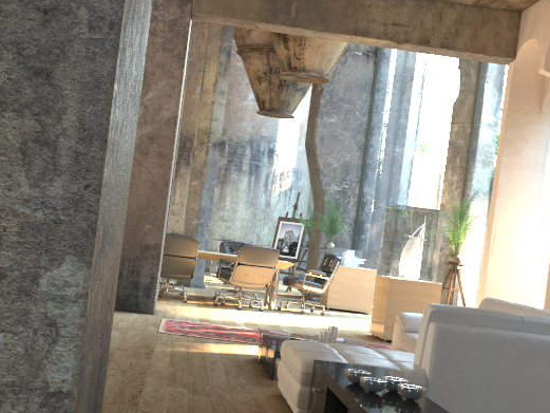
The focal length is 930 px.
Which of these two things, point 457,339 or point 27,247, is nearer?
point 27,247

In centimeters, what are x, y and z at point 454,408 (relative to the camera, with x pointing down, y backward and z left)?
(108, -492, -96)

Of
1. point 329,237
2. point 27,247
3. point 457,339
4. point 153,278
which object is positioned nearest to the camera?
point 27,247

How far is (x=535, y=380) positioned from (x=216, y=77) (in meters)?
12.0

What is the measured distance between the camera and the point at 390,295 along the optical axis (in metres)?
10.3

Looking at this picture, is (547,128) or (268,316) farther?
(268,316)

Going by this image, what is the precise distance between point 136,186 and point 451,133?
663 cm

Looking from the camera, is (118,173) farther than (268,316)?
No

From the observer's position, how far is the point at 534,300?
2701 centimetres

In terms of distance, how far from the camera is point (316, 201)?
698 inches

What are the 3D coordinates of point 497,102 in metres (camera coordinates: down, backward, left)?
(-2.77, -25.36, -6.00)

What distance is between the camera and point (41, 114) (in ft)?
8.10

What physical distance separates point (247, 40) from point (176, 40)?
9.22 m

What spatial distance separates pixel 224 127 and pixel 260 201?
6.88ft

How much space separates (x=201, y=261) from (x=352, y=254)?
12.0 m

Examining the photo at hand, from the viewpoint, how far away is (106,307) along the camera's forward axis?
3.14 metres

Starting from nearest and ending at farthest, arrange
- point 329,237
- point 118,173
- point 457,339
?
point 118,173 → point 457,339 → point 329,237

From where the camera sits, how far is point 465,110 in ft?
48.9

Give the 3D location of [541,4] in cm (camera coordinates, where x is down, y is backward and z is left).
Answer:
(-212, -999, -281)

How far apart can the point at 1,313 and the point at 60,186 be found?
0.37 m

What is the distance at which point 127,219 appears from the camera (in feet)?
33.1

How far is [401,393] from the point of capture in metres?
3.76

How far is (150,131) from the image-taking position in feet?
33.3
